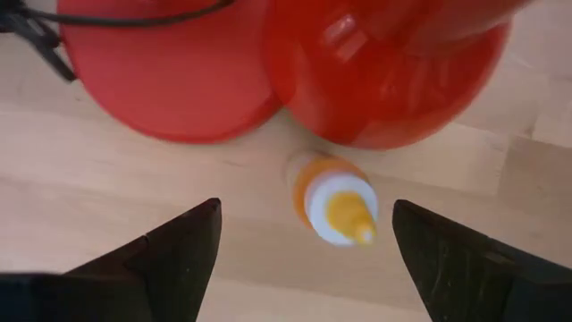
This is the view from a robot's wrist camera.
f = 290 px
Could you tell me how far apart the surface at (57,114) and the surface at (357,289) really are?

24.1 cm

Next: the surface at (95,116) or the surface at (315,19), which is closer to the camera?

The surface at (315,19)

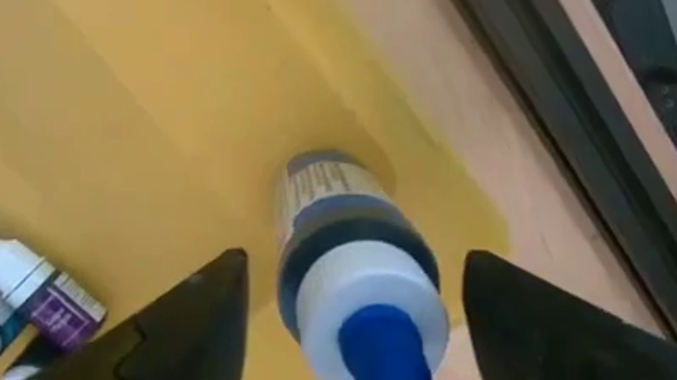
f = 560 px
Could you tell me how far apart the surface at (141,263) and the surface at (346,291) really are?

11.8 cm

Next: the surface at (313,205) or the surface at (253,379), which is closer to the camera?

The surface at (313,205)

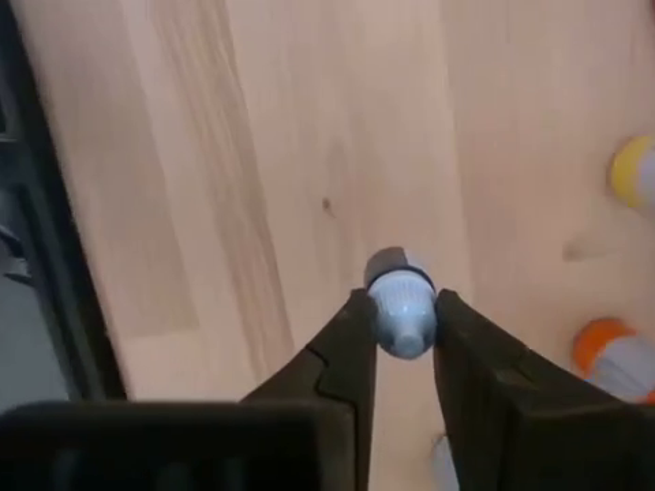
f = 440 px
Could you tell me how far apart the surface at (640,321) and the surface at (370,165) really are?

15.6 cm

